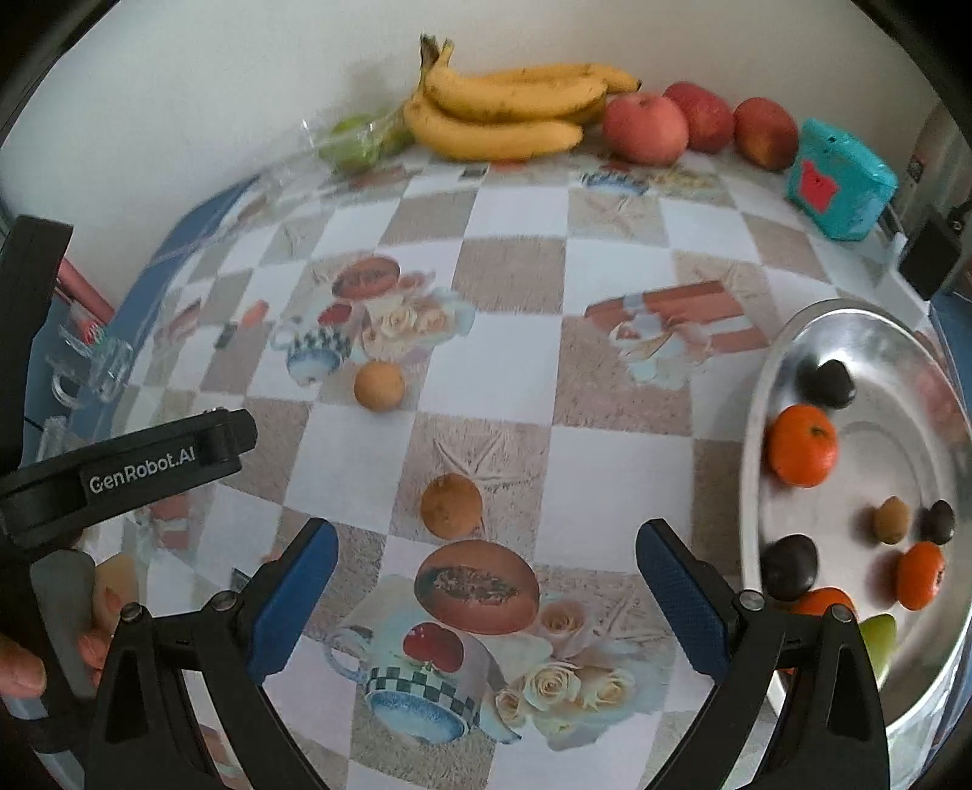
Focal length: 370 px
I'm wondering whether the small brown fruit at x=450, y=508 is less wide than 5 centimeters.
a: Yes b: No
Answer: a
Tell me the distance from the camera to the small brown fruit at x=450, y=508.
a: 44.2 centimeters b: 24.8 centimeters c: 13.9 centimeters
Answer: c
